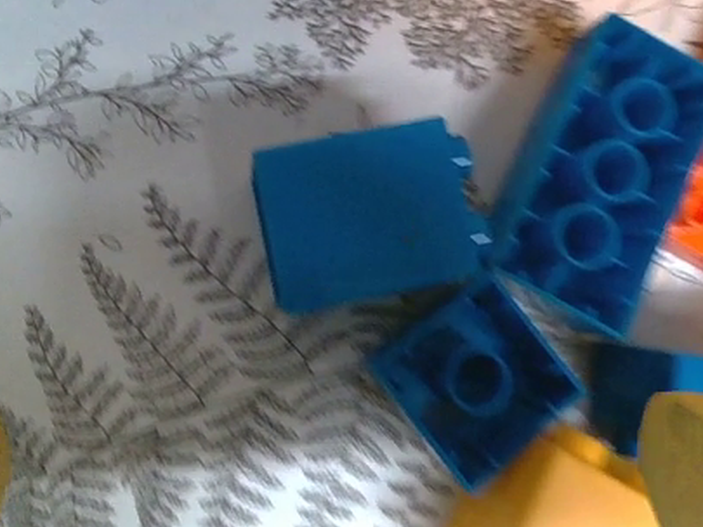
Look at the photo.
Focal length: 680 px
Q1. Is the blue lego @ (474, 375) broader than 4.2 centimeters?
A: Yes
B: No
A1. B

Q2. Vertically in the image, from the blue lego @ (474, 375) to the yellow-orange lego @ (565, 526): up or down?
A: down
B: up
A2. A

